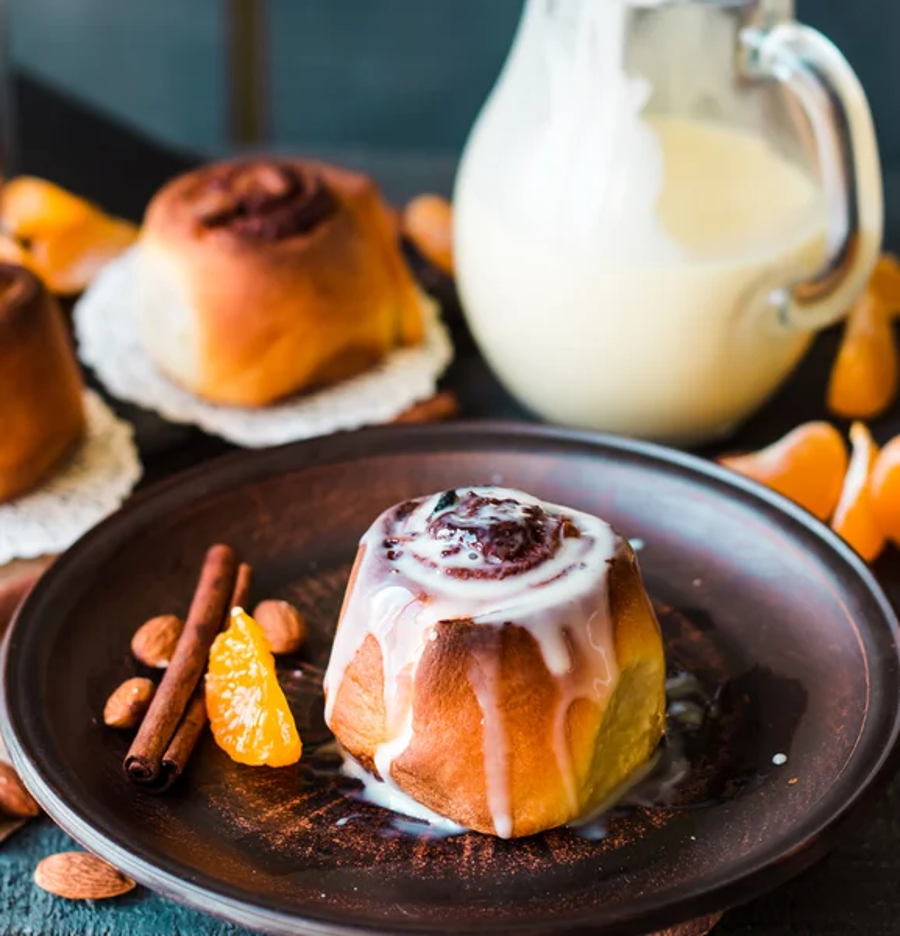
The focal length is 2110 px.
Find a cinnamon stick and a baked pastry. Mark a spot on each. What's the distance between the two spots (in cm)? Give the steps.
Cinnamon stick: pixel (184, 666), depth ≈ 45.1 cm
Baked pastry: pixel (496, 660), depth ≈ 41.2 cm
Offset in the image plane ≈ 6.6 cm
Depth offset = 45.1 − 41.2 = 3.9 cm
Total distance = √(offset in the image plane² + depth offset²) = √(6.6² + 3.9²) = 7.7 cm
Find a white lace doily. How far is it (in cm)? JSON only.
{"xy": [237, 423], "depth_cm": 59.6}
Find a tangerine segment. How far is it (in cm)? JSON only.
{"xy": [248, 698], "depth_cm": 44.0}
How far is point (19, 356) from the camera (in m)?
0.540
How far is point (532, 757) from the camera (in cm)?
41.6
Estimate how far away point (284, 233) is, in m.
0.596
